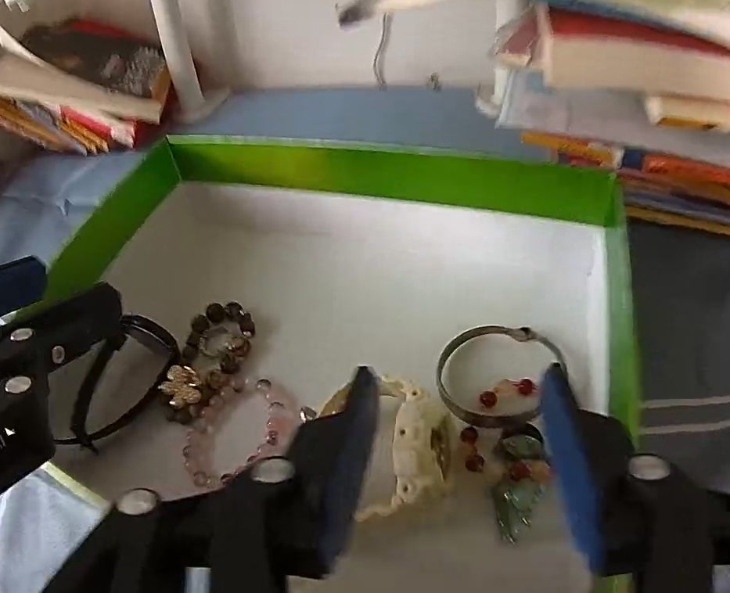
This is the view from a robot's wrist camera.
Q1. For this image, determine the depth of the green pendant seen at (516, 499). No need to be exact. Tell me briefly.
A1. 174 mm or so.

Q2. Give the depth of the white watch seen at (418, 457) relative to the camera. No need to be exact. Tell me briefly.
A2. 168 mm.

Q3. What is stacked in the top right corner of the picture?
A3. It's a stack of books.

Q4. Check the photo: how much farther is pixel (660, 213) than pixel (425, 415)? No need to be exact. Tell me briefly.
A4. Roughly 73 mm farther from the camera.

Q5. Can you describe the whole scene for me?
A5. A dark gripper with blue-tipped fingers reaches over a shallow white box with green sides. Inside are several bracelets, a cream-colored watch, a metal bangle and a piece with a green carved pendant and red beads. Piles of books sit on the blue-gray surface behind the box.

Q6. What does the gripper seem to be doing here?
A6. Reaching for jewelry to pick up

